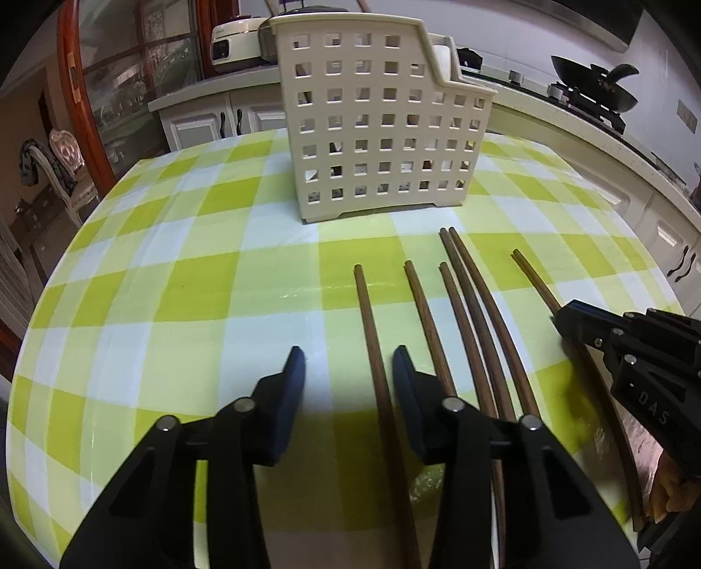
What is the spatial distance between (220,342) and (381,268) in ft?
0.350

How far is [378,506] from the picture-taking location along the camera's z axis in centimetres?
8.6

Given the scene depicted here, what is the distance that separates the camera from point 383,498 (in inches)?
3.49

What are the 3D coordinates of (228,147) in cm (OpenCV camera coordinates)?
(-17.4, -20.2, 32.3)

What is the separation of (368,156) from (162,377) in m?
0.187

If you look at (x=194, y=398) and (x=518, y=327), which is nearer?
(x=194, y=398)

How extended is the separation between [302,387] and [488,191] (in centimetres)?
25.1

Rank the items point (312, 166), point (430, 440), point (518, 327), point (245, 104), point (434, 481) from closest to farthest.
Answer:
point (430, 440), point (434, 481), point (518, 327), point (312, 166), point (245, 104)

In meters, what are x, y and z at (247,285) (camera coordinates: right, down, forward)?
(-0.065, -0.002, 0.162)

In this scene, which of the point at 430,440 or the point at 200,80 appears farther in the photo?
the point at 200,80

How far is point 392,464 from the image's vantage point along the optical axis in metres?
0.099

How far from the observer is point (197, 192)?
24.4cm

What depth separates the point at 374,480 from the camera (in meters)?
0.094

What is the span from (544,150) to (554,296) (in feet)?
1.348

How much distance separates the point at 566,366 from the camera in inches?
4.77

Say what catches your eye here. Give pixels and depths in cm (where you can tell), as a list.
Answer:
- cream perforated utensil basket (376,127): 14.8 cm
- wood-framed glass door (83,88)

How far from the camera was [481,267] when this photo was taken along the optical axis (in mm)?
171

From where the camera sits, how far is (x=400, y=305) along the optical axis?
0.152 metres
